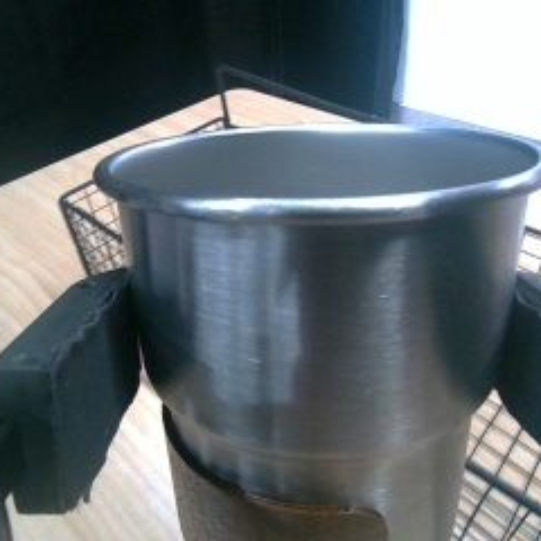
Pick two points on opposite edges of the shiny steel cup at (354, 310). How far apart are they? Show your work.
Physical size ≈ 5.7 cm
Endpoints: (126, 245), (494, 351)
Size in the image = √((494 - 126)² + (351 - 245)²) = 383 px
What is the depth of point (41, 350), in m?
0.07
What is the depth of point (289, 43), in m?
1.56
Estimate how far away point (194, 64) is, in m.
1.41
